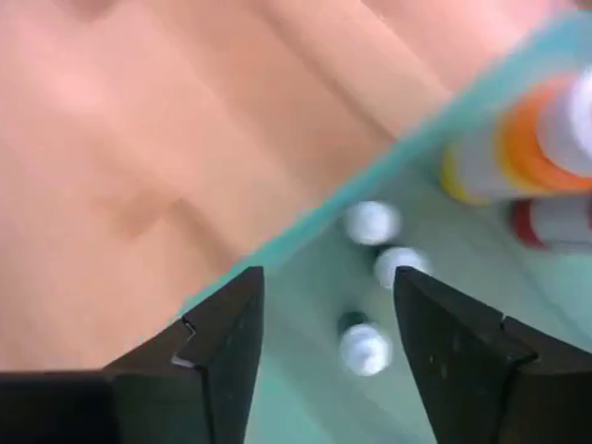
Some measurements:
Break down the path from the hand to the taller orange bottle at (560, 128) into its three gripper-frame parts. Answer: Relative to the gripper's fingertips, the taller orange bottle at (560, 128) is positioned 6 cm right, 4 cm up and 1 cm forward.
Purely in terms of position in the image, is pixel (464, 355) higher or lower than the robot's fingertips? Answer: Pixel (464, 355) is lower in the image.
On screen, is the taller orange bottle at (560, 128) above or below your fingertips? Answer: In the picture, the taller orange bottle at (560, 128) is above the fingertips.
